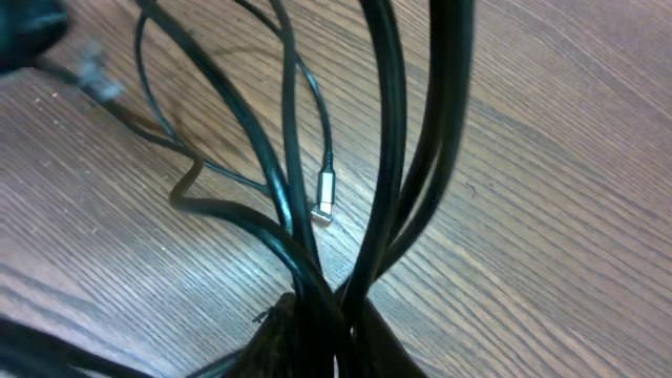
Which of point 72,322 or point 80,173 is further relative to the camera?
point 80,173

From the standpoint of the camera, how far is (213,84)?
0.239 meters

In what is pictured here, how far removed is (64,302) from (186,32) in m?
0.195

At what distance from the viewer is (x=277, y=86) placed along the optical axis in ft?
0.816

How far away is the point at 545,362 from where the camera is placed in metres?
0.222

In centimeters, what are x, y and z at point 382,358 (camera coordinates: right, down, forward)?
(0.9, 3.0, 6.0)

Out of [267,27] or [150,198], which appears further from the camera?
[267,27]

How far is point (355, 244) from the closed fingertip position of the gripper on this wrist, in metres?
0.132

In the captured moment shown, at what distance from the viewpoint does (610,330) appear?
0.233m

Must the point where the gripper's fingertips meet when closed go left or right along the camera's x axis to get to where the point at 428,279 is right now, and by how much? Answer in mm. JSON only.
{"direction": "right", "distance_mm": 64}

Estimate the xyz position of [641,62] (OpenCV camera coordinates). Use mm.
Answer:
(276, -112, 303)

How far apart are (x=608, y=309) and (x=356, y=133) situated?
216 mm

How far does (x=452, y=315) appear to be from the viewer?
0.728 feet

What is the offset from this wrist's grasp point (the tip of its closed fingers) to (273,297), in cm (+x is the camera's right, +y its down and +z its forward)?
(-3.7, 3.3, 11.6)

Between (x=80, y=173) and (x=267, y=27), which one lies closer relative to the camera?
(x=80, y=173)

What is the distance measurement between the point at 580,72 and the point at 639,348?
217mm

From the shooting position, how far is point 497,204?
0.811 feet

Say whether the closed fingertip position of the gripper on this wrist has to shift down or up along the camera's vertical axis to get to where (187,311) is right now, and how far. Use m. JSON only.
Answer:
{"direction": "down", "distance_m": 0.039}

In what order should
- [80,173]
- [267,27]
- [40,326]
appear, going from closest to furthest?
[40,326], [80,173], [267,27]

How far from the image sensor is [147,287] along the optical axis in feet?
0.666

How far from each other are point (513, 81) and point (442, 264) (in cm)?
16.5

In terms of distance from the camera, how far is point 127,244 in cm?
20.8

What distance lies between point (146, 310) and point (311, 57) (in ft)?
0.670

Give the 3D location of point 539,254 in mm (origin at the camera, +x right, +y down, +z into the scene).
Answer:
(147, 48, 241)

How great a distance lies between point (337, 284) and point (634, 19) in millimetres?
367

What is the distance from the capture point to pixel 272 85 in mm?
249

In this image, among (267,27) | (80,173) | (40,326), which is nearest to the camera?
(40,326)
